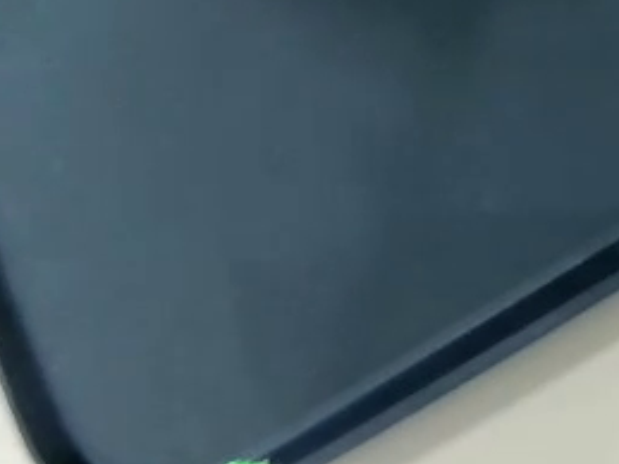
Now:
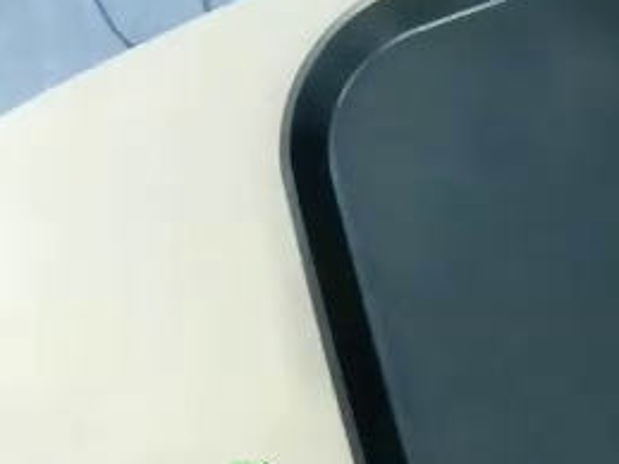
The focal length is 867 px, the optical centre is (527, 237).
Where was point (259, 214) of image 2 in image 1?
out of view
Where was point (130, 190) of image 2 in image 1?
out of view
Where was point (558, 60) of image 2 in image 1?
out of view
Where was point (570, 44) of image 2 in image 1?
out of view
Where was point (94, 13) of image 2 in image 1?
out of view
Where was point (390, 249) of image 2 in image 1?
out of view
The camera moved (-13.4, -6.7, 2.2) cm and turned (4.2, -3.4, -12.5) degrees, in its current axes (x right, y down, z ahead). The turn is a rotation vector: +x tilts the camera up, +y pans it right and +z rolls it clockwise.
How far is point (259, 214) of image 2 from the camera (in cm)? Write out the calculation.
Match in image 1: out of view, so can't triangulate
Depth by eye ≈ 30.0 cm
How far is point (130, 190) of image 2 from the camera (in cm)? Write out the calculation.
Match in image 1: out of view, so can't triangulate
Depth by eye ≈ 31.0 cm
